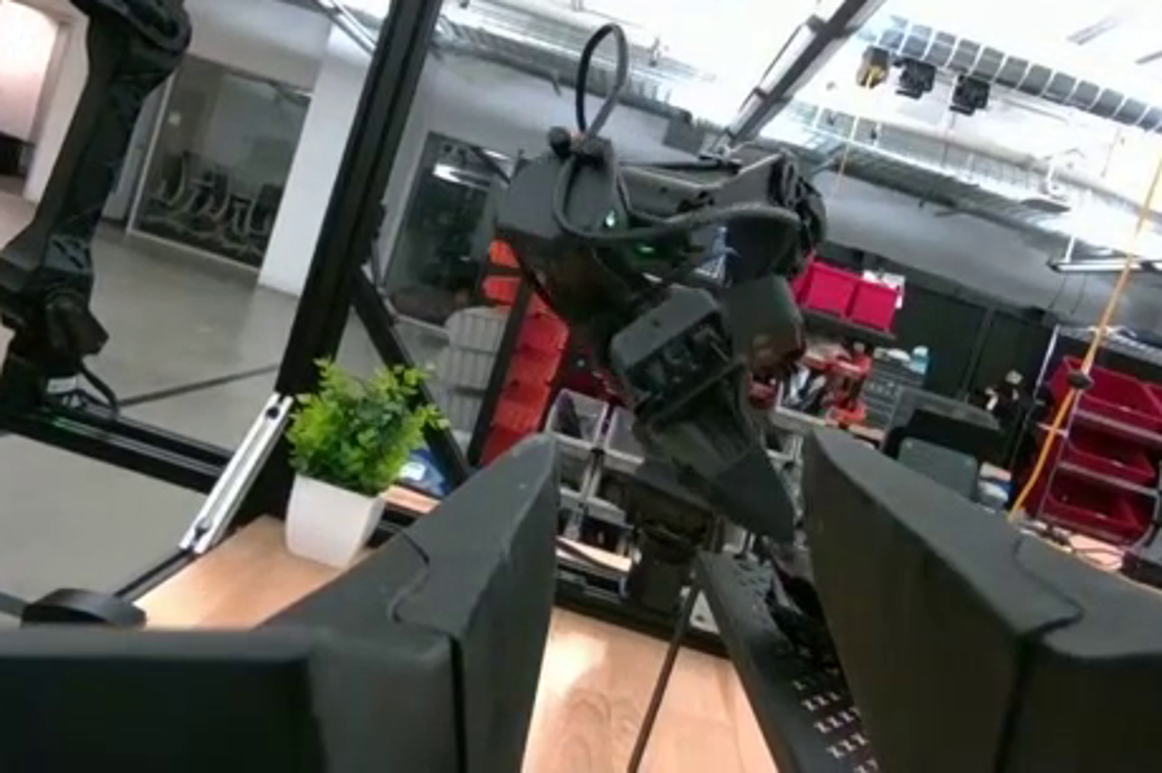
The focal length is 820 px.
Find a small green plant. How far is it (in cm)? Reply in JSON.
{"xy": [357, 428], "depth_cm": 65.2}
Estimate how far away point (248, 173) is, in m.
4.915
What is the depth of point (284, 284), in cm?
494.2
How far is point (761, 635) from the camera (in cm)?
37.1
